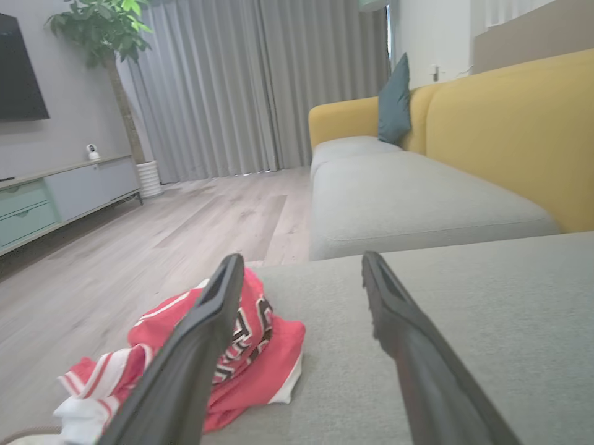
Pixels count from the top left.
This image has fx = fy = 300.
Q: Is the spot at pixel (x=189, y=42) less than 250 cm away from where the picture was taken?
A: nope
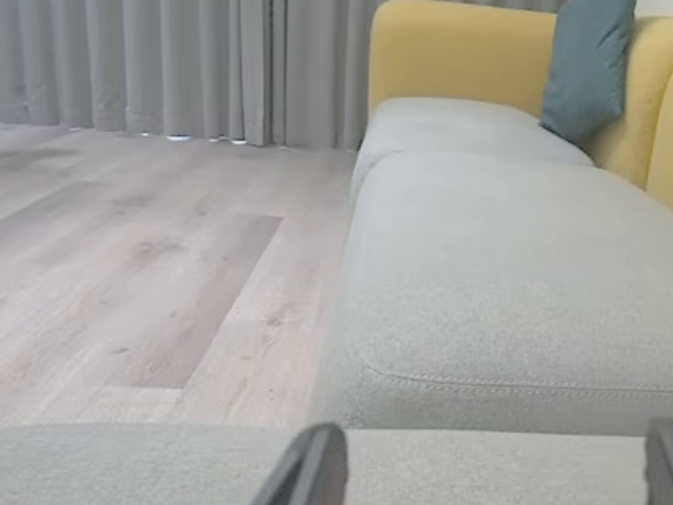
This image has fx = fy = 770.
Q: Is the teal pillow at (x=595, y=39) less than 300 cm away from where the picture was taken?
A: yep
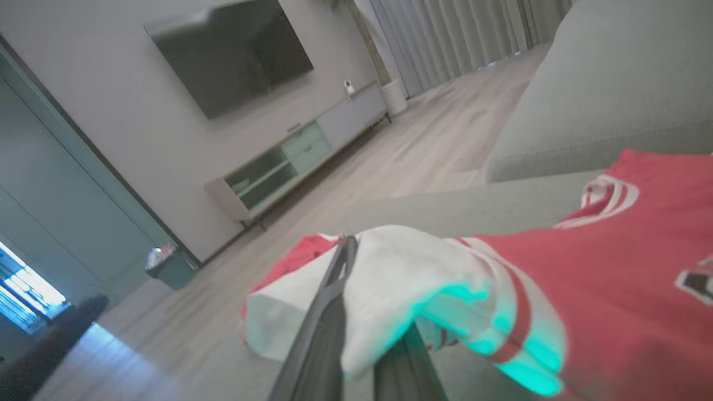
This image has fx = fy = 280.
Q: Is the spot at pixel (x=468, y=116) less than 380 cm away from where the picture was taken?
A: yep
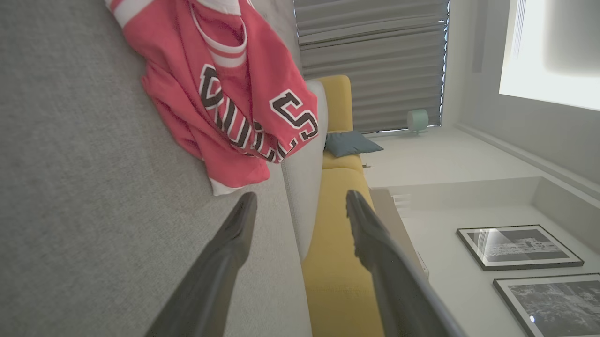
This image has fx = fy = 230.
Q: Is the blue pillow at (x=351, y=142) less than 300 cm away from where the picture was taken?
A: yep
